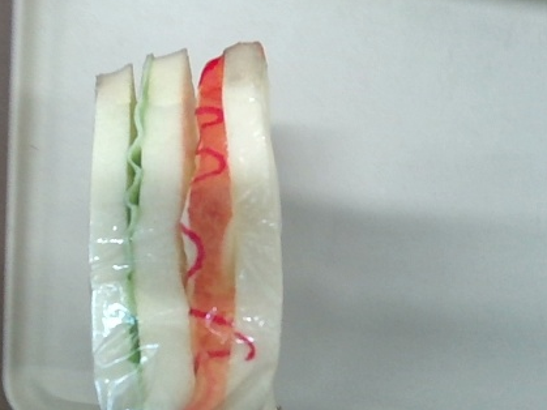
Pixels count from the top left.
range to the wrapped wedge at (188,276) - 111 millimetres.
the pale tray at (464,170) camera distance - 266 millimetres.
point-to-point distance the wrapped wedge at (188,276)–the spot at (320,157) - 161 millimetres.
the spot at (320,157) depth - 261 millimetres.
